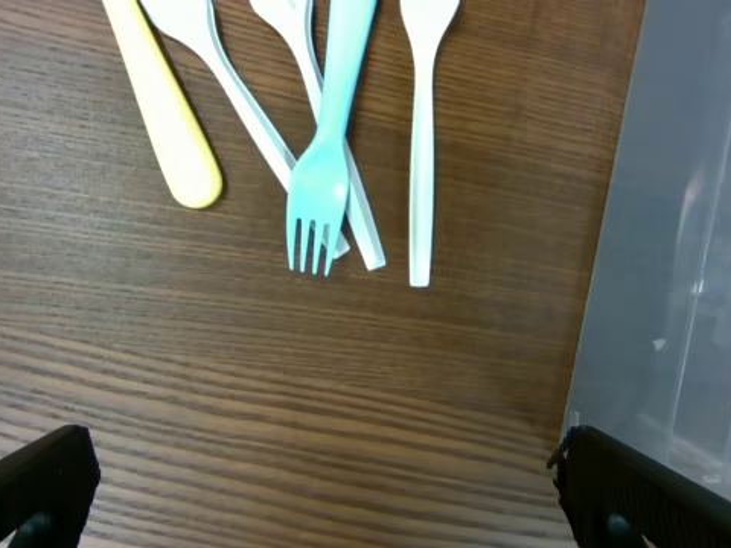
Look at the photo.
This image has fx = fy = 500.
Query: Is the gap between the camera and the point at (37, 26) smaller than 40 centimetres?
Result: yes
